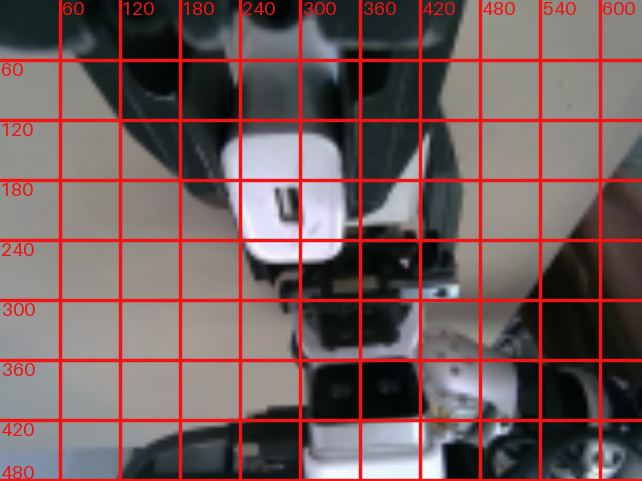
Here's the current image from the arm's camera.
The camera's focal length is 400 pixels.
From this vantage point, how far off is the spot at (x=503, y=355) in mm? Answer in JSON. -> {"estimate_mm": 273}
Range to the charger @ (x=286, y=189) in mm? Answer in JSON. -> {"estimate_mm": 79}
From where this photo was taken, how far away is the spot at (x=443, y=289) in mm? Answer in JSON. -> {"estimate_mm": 148}
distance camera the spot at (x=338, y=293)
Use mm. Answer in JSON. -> {"estimate_mm": 146}
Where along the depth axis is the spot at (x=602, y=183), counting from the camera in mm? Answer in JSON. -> {"estimate_mm": 201}
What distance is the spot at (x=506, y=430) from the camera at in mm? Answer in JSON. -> {"estimate_mm": 245}
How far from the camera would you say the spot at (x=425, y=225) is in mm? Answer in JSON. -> {"estimate_mm": 140}
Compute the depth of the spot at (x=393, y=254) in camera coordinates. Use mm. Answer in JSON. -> {"estimate_mm": 160}
